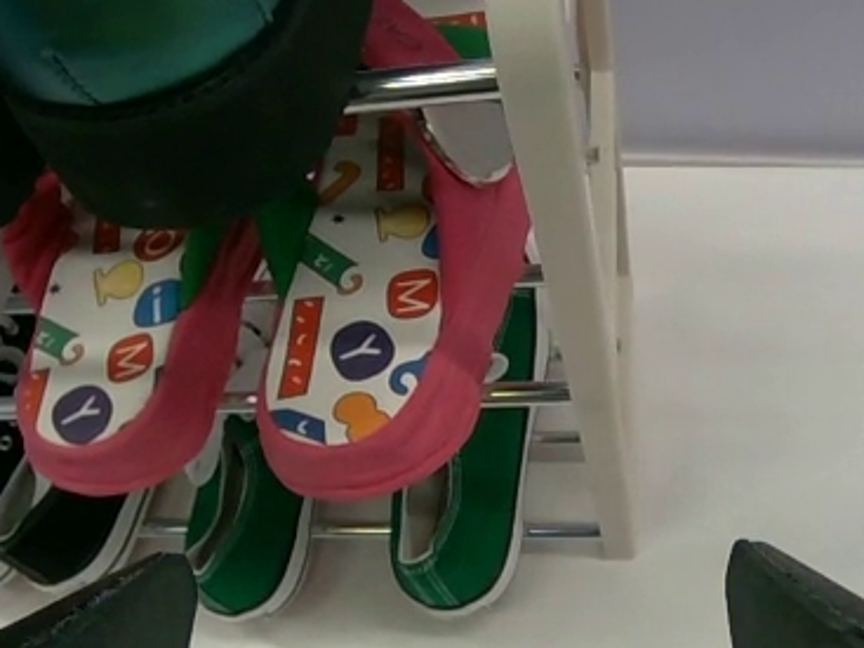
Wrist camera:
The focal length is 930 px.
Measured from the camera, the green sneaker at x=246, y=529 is 48.7 centimetres away.
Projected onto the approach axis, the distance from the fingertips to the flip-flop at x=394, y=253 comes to 21.1 centimetres.
